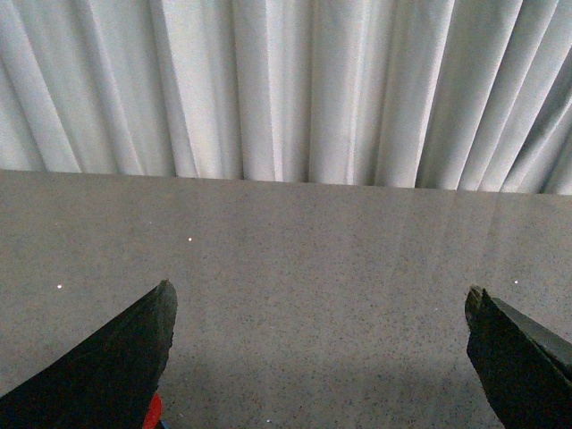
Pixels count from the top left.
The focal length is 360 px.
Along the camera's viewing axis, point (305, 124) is 67cm out.
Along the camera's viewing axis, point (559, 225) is 60cm out.
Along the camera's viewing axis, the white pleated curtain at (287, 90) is 63cm out.
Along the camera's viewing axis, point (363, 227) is 58cm out.
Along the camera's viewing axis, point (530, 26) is 51cm out.
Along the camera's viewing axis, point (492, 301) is 9cm out.
